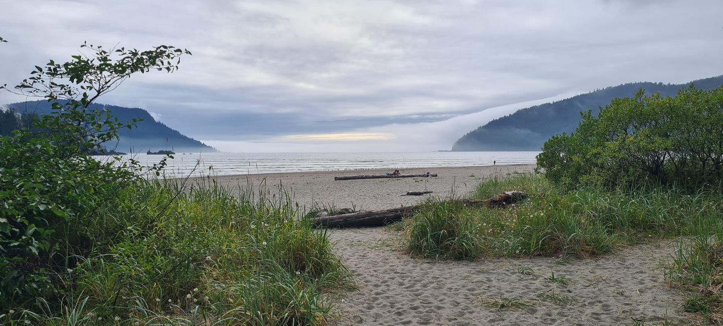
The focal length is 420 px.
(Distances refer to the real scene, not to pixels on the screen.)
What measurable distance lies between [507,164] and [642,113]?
159ft

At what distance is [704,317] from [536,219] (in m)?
3.16

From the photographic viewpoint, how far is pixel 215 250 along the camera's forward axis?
538 cm

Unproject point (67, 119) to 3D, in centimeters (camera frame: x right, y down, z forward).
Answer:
(-353, -52, 498)

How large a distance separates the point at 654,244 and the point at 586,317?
12.4 ft

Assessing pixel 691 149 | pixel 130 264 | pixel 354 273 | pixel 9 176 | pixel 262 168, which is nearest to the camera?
pixel 9 176

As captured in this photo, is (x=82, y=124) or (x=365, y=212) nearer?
(x=82, y=124)

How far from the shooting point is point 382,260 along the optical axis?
21.7 ft

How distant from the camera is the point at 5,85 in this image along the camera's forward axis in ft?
15.1

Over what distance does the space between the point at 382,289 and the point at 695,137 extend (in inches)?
318

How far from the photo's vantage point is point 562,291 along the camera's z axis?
499 centimetres

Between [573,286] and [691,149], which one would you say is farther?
[691,149]

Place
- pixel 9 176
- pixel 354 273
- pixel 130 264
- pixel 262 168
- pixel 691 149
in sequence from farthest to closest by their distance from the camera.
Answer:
pixel 262 168 > pixel 691 149 > pixel 354 273 > pixel 130 264 > pixel 9 176

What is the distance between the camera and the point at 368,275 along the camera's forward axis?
5.84 meters

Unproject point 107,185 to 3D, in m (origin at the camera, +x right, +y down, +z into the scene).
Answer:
(-3.13, 0.28, 5.13)

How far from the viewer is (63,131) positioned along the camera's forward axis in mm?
4883

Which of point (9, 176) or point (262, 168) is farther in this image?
point (262, 168)

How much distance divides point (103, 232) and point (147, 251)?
89cm

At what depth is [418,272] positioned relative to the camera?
19.5ft

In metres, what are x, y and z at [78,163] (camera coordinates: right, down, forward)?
(-3.41, 0.00, 5.01)

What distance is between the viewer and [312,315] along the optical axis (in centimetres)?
397

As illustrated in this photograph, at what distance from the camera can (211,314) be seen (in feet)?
13.8

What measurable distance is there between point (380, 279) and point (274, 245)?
1517 mm
